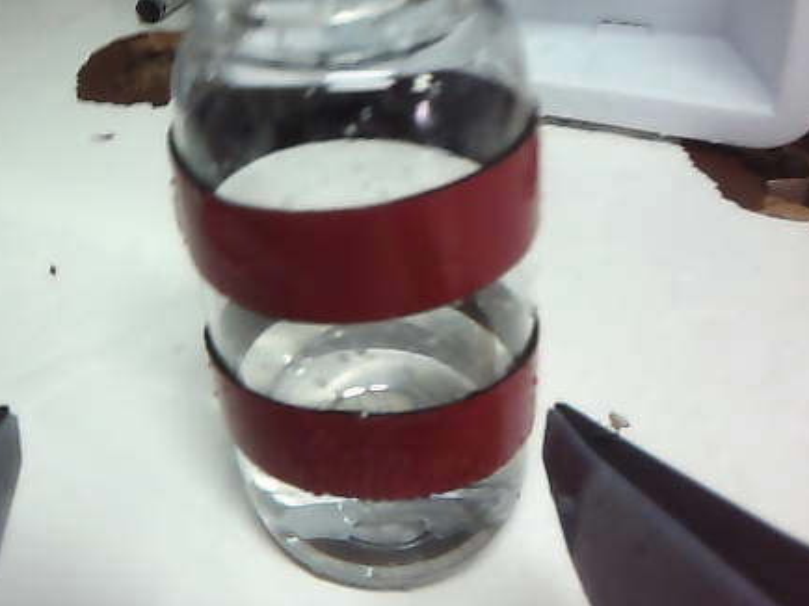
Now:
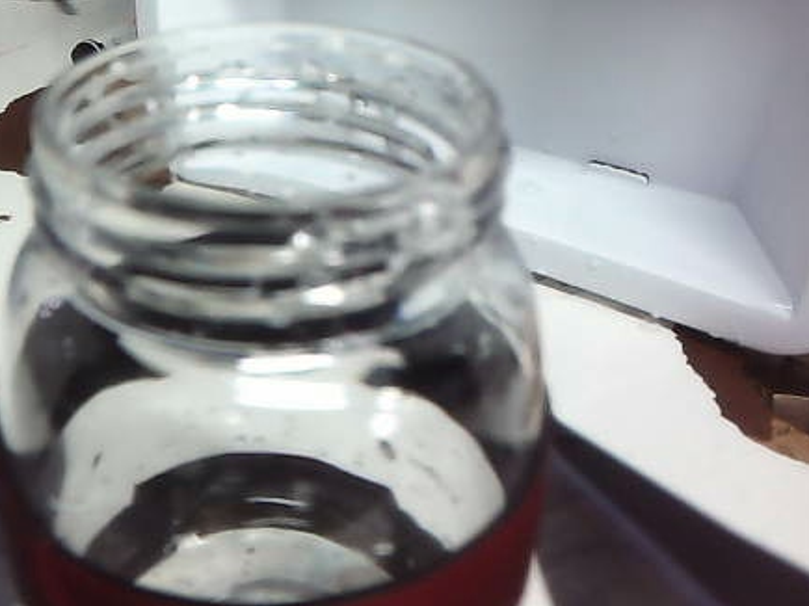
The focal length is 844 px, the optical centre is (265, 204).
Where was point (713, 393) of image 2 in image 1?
[715, 183]
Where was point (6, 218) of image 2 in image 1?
[112, 135]
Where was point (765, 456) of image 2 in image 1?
[757, 219]
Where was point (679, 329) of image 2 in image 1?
[685, 143]
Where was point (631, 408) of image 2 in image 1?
[646, 202]
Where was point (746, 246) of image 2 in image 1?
[735, 67]
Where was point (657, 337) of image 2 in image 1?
[666, 151]
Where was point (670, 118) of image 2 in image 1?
out of view
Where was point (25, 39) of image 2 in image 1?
[90, 5]
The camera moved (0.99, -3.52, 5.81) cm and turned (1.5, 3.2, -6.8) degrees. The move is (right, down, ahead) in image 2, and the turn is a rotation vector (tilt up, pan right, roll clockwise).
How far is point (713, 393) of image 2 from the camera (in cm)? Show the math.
Match in image 1: (715, 183)
Lens distortion: small
Corrected for the turn = (715, 183) rotated by (-1.5, -3.2, 6.8) degrees = (655, 255)
Disparity in y = 255 - 393 = -138 px
Pixels from centre = 255 - 204 = 51 px
Depth = (focal length * move down - pixels from centre * move ahead) / disparity = (844 * (-3.52) - 51 * 5.81) / (-138) = (-2970.88 - 296.31) / (-138) = -3267.19 / (-138) = 23.7 cm
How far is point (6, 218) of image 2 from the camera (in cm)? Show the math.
Match in image 1: (112, 135)
Lens distortion: small
Corrected for the turn = (112, 135) rotated by (-1.5, -3.2, 6.8) degrees = (71, 136)
Disparity in y = 136 - 218 = -82 px
Pixels from centre = 136 - 204 = -68 px
Depth = (focal length * move down - pixels from centre * move ahead) / disparity = (844 * (-3.52) - (-68) * 5.81) / (-82) = (-2970.88 - (-395.08)) / (-82) = -2575.8 / (-82) = 31.4 cm
